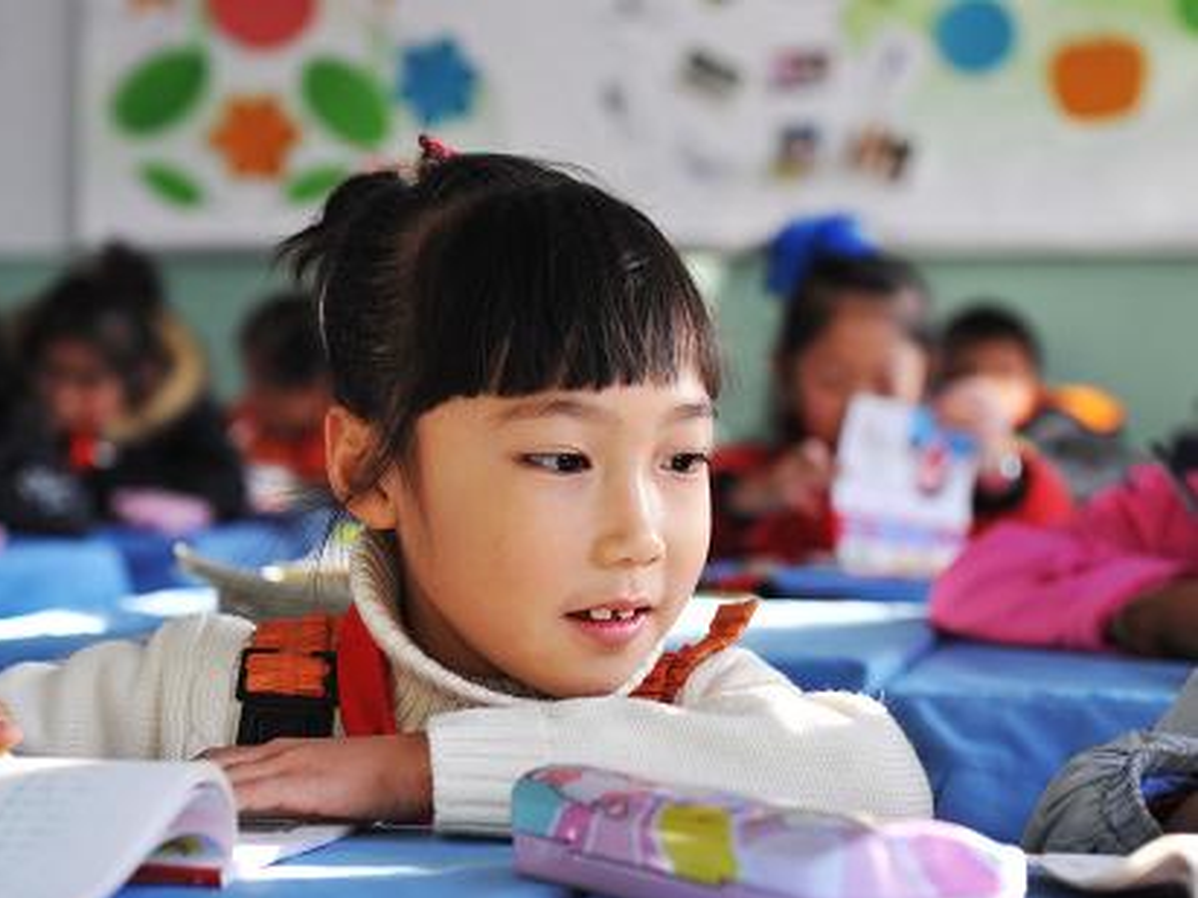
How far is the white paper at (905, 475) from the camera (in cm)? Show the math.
Endpoints: (904, 400), (904, 577)
Physical size ~ 12.1 cm
Apparent size = 577 - 400 = 177 px
Focal length ~ 4150 px
Distance from the camera = focal length * physical size / apparent size = 4150 * 12.1 / 177 = 283.7 cm
